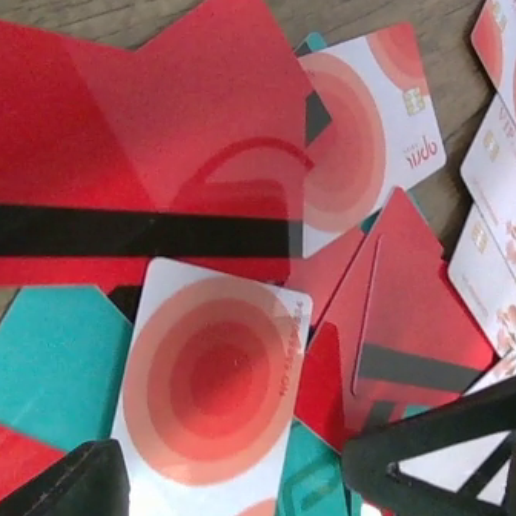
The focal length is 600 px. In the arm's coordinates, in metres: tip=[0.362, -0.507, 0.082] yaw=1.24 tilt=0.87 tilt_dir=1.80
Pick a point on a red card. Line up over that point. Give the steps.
Red card: pixel (119, 157)
Where the gripper would land: (126, 402)
Offset right in the picture ≈ 0.000 m
Offset up in the picture ≈ 0.056 m
Picture right, in the arm's axes = (cos(yaw), sin(yaw)) = (cos(1.24), sin(1.24)) = (0.325, 0.946)
Picture up, in the arm's axes = (-sin(yaw), cos(yaw)) = (-0.946, 0.325)
Move = offset right × picture right + offset up × picture up = 0.000 × (0.325, 0.946) + 0.056 × (-0.946, 0.325) = (-0.053, 0.018) m
Goal = tip + move = (0.362, -0.507) + (-0.053, 0.018) = (0.309, -0.489) m
Length of the move = √((-0.053)² + 0.018²) = 0.056 m
Already lined up (within 0.02 m)? 0.056 ≥ 0.02, so no
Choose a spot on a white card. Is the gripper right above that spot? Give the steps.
White card: pixel (218, 341)
Where the gripper would land: (126, 402)
Offset right in the picture ≈ 0.026 m
Offset up in the picture ≈ 0.011 m
Picture right, in the arm's axes = (cos(yaw), sin(yaw)) = (cos(1.24), sin(1.24)) = (0.325, 0.946)
Picture up, in the arm's axes = (-sin(yaw), cos(yaw)) = (-0.946, 0.325)
Move = offset right × picture right + offset up × picture up = 0.026 × (0.325, 0.946) + 0.011 × (-0.946, 0.325) = (-0.002, 0.028) m
Goal = tip + move = (0.362, -0.507) + (-0.002, 0.028) = (0.360, -0.479) m
Length of the move = √((-0.002)² + 0.028²) = 0.028 m
Lined up (within 0.02 m)? 0.028 ≥ 0.02, so no
